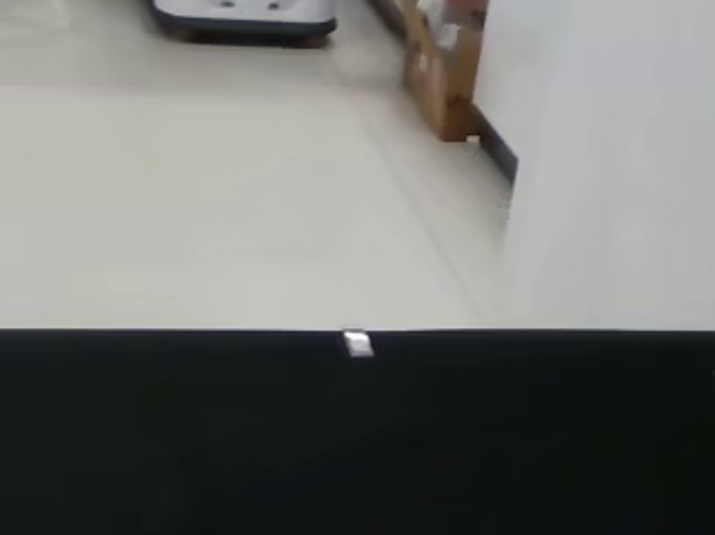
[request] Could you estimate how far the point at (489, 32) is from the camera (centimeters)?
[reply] 342.0 cm
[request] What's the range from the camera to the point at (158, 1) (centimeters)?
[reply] 373.0 cm
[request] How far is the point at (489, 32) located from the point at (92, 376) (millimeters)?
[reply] 2571 mm
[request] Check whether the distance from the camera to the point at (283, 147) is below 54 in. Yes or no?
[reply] No
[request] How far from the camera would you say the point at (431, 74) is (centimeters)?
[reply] 364.2 cm
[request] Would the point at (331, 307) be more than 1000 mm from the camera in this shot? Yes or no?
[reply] Yes
